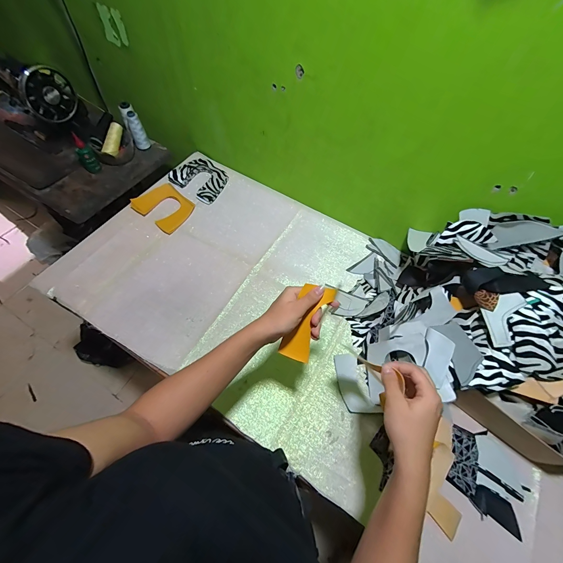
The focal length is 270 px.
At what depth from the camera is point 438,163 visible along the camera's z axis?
1.906 feet

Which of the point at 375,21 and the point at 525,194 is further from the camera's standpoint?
the point at 525,194

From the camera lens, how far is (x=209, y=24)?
627mm

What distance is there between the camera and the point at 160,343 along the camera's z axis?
2.034ft

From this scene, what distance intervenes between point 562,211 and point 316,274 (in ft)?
1.618

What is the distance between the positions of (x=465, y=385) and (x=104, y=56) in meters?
1.360

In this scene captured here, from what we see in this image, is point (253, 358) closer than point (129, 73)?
Yes

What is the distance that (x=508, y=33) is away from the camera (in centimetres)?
38.7

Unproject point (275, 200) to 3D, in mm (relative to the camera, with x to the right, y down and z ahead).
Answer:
(-18, -252, 856)

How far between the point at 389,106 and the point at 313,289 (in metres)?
0.429

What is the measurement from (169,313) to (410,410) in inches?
21.13

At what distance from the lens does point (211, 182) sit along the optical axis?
0.854 m

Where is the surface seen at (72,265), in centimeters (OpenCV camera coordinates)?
(-52.9, -4.1, 69.6)

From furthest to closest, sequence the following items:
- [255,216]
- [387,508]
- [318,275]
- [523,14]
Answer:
[255,216] > [318,275] > [523,14] > [387,508]

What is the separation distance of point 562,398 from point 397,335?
0.865 feet

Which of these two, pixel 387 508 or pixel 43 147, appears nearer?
pixel 387 508

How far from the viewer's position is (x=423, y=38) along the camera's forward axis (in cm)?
44.0

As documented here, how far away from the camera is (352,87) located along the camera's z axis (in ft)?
1.800

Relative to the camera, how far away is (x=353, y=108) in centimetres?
58.1

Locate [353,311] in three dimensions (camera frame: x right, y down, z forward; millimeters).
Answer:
(178, 73, 676)

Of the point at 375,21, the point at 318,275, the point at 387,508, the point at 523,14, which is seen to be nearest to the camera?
the point at 387,508

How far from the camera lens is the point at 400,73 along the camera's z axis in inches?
19.44

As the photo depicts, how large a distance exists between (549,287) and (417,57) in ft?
1.485
